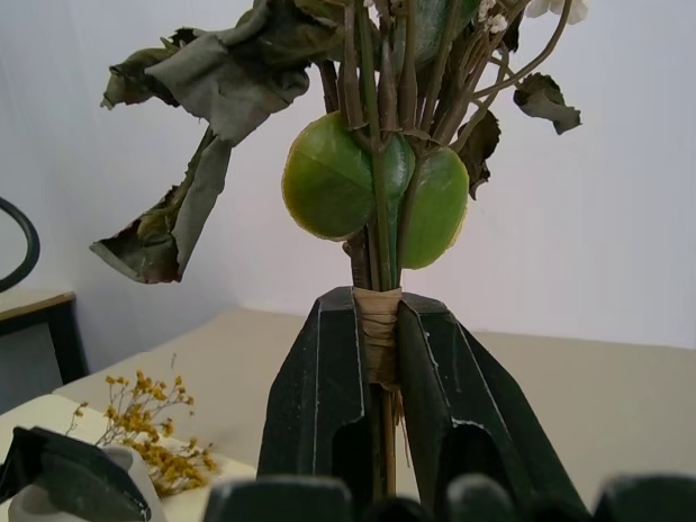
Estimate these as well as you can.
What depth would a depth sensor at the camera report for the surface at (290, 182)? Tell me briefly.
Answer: In this image, the depth of the surface at (290, 182) is roughly 4 in.
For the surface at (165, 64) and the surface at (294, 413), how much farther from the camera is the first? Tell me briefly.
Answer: The depth of the surface at (165, 64) exceeds that of the surface at (294, 413) by 1 in.
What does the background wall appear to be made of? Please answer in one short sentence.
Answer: It appears to be a smooth, pale painted surface, although the exact material cannot be determined from the image.
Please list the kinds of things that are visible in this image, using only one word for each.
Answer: Gripper, leaves, stems, flowers, binding, wall
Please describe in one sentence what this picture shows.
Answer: A dark gripper holds a bunch of partly dried stems and leaves upright by its wrapped binding, with a sprig of small yellow flowers lying on the pale surface behind it.
